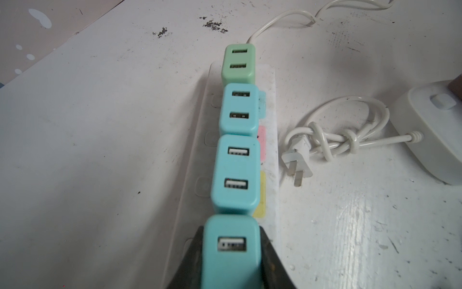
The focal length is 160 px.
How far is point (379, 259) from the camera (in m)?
0.131
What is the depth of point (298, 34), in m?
0.271
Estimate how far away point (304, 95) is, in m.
0.211
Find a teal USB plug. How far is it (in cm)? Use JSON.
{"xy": [231, 245], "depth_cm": 7.1}
